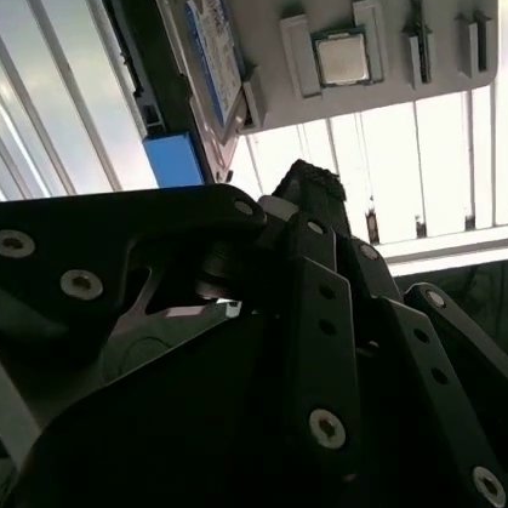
Query: Is the square silver processor chip more than 6.8 cm wide, edge to edge? (Y/N)
Result: N.
Query: How much distance separates the camera from the square silver processor chip? Answer in cm.
Result: Roughly 31.9 cm from the viewpoint.
